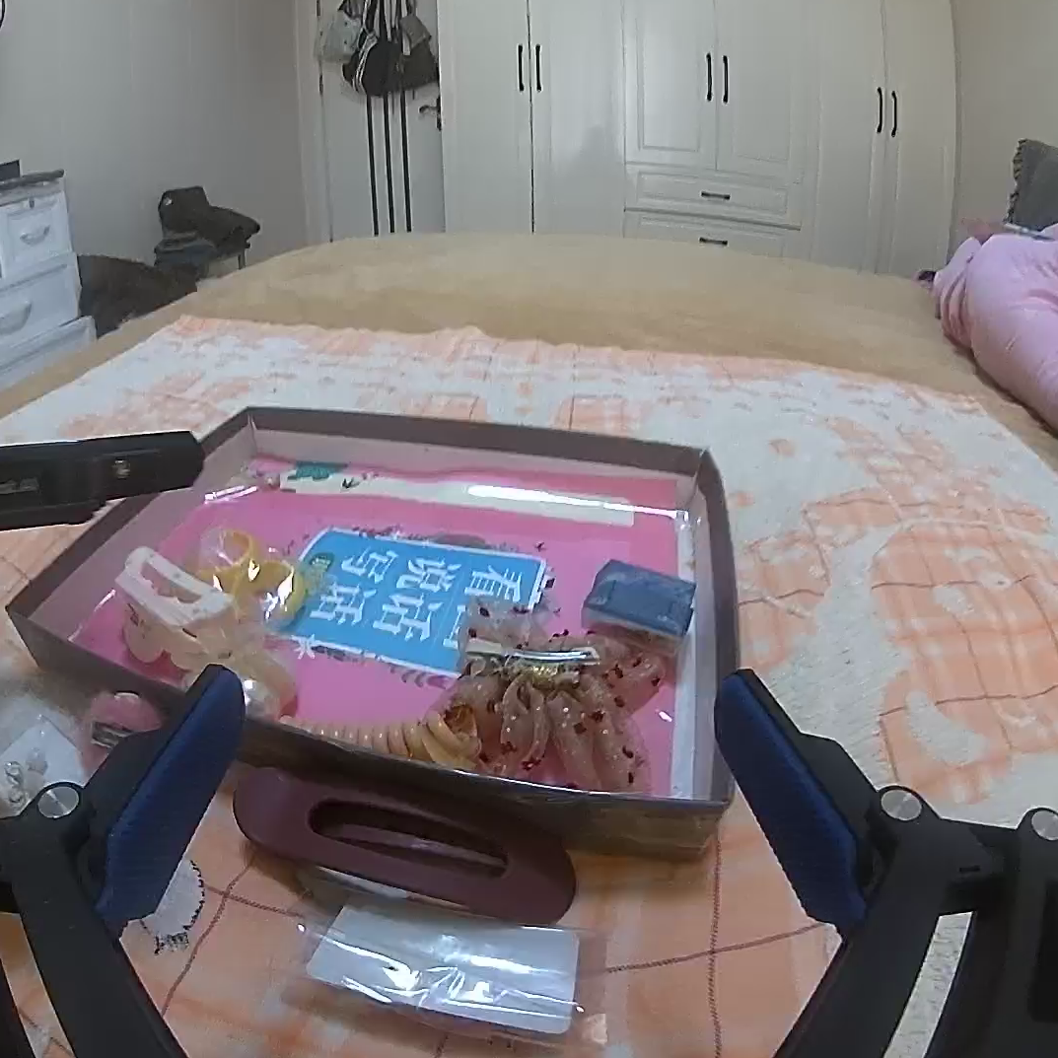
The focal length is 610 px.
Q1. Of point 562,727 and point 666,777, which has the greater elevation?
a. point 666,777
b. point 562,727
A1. b.

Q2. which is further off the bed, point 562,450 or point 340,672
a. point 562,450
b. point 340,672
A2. a.

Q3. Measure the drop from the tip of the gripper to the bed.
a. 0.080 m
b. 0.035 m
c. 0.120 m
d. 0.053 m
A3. a.

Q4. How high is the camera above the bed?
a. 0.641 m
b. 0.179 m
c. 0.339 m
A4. b.

